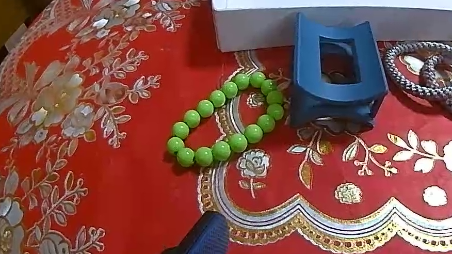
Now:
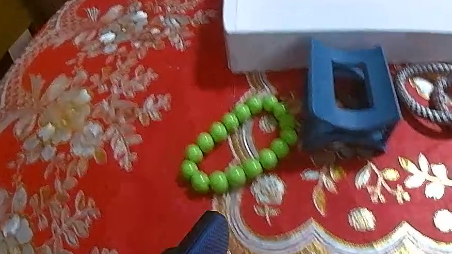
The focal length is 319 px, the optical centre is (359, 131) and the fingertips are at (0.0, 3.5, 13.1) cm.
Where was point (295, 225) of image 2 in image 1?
[280, 199]
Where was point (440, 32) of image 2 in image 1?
[430, 10]
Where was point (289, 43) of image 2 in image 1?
[278, 21]
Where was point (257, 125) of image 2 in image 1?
[244, 101]
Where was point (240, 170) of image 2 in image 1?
[226, 145]
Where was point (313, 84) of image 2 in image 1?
[300, 60]
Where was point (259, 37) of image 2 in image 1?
[247, 15]
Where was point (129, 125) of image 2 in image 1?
[119, 105]
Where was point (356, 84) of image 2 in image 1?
[343, 59]
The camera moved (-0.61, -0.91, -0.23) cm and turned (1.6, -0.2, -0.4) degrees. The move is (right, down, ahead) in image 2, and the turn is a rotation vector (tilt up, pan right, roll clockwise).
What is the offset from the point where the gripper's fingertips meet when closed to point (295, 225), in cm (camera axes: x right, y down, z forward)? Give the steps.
In image 1: (280, 199)
Lens distortion: too large to triangulate
Depth: about 14.4 cm
Right of the camera: about -3.0 cm
Down from the camera: about 4.4 cm
Offset = (right, down, depth) - fingertips = (-3.0, 4.4, 14.4) - (0.0, 3.5, 13.1) = (-3.0, 0.9, 1.3) cm
Would closing now pinch that exact spot? maybe
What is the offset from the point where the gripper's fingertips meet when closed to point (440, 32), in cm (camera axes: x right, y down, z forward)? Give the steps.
In image 1: (430, 10)
Lens distortion: too large to triangulate
Depth: about 21.2 cm
Right of the camera: about 5.7 cm
Down from the camera: about -6.9 cm
Offset = (right, down, depth) - fingertips = (5.7, -6.9, 21.2) - (0.0, 3.5, 13.1) = (5.7, -10.4, 8.1) cm
Would closing now pinch that exact spot? no
